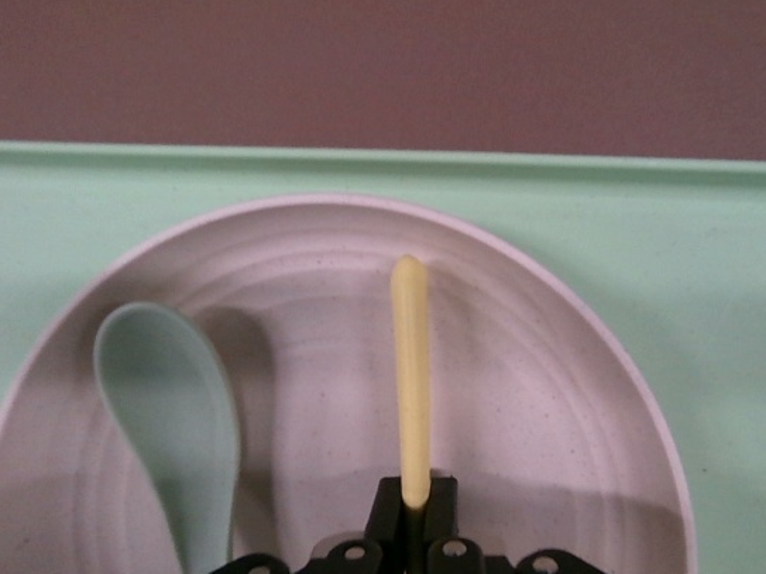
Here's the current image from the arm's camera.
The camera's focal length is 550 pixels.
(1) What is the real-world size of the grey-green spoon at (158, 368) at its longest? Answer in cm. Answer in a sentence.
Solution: Based on the photo, the length of the grey-green spoon at (158, 368) is estimated at 7.1 cm.
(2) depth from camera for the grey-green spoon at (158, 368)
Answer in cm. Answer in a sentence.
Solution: The estimated depth of the grey-green spoon at (158, 368) from the camera is 15.4 cm.
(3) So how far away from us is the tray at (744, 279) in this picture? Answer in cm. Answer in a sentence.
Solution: The tray at (744, 279) has a depth from the camera of 16.3 cm.
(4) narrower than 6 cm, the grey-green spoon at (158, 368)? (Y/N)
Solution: Y
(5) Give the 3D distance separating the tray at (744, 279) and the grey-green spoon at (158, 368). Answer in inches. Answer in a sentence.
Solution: The grey-green spoon at (158, 368) lies at a distance from the tray at (744, 279) of about 6.8 in.
